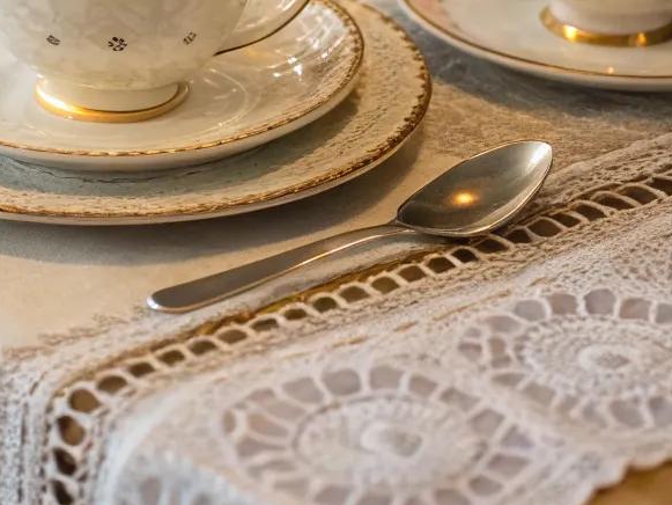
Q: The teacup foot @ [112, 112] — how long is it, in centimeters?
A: 4.3
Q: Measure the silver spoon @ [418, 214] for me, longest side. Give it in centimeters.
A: 12.7
